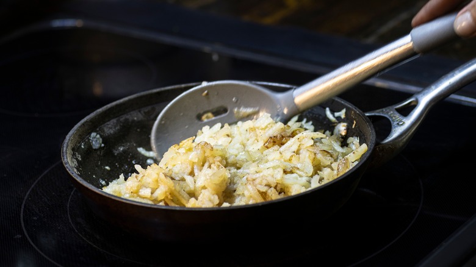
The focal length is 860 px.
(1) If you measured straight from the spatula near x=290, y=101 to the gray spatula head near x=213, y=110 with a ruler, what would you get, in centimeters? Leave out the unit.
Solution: 5.9
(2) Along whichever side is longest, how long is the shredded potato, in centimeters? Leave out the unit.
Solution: 16.2
